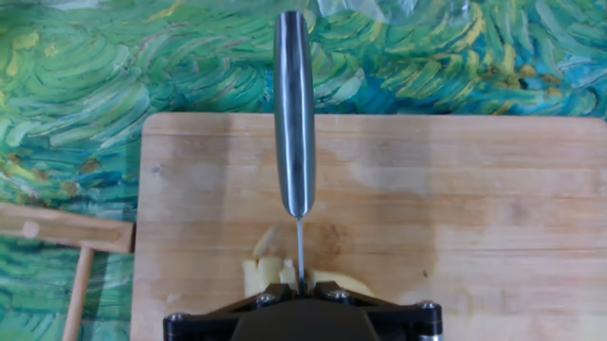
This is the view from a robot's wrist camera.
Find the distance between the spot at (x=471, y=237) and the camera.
0.310 meters
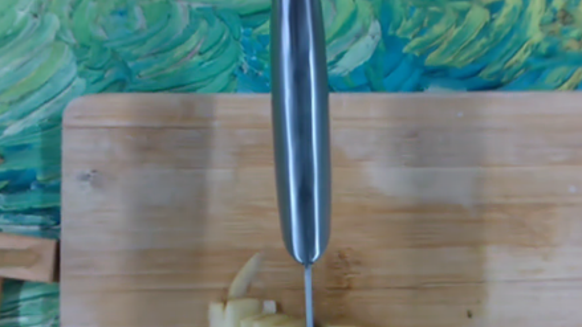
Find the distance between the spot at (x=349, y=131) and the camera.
0.306 meters
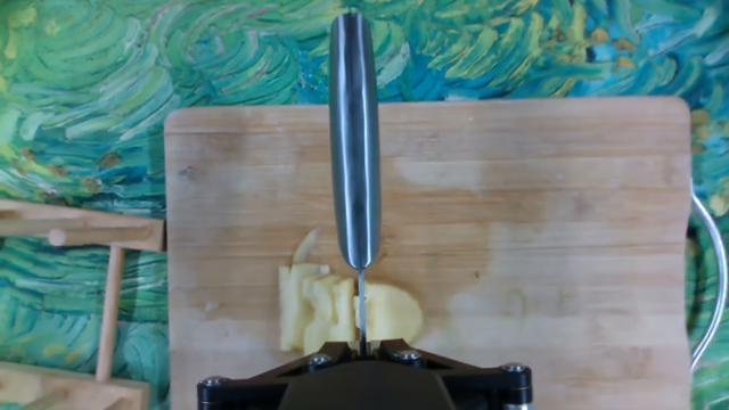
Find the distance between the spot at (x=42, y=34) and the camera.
0.378 meters
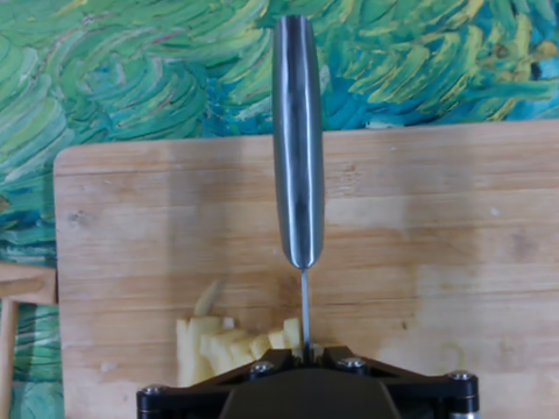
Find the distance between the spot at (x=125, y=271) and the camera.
0.313 meters
